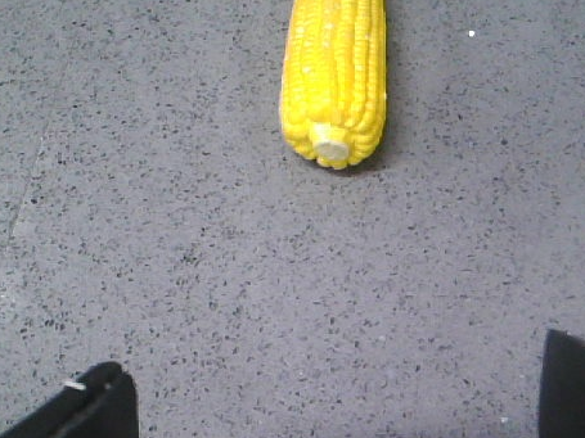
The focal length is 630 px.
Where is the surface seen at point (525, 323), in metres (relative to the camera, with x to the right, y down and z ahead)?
(0.101, 0.045, 0.269)

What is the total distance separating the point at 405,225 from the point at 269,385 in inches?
3.89

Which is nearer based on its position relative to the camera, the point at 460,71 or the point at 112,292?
the point at 112,292

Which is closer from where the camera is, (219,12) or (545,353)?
(545,353)

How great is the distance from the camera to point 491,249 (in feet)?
0.95

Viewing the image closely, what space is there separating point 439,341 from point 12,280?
189 millimetres

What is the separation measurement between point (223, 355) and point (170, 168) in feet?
0.34

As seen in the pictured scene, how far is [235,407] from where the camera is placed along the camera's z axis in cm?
25.5

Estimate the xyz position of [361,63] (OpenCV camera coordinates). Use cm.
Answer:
(3.3, -7.3, 29.7)

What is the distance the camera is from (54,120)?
340 mm

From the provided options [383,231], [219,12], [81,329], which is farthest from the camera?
[219,12]

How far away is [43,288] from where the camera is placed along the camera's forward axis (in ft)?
0.94

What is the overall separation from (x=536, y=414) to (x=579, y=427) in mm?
164

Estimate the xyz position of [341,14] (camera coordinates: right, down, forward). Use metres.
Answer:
(0.024, -0.100, 0.312)

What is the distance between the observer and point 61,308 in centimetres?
28.1

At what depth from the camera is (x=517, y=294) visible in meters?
0.28

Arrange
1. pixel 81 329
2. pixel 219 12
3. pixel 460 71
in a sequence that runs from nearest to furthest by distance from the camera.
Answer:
pixel 81 329
pixel 460 71
pixel 219 12

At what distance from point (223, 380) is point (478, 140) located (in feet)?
0.58

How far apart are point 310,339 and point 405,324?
42 mm

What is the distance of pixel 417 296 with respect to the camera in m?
0.28

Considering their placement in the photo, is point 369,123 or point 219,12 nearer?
point 369,123

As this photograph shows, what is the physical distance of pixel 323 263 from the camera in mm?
288

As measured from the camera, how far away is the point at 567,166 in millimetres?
313
